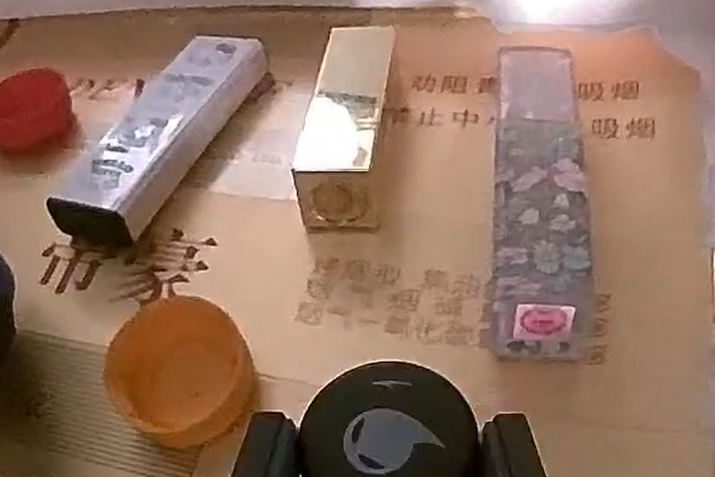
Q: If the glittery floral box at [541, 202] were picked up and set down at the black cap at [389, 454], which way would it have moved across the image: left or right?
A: left
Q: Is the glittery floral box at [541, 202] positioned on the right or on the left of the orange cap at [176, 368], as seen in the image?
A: right
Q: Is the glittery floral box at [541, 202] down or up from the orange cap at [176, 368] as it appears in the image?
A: up
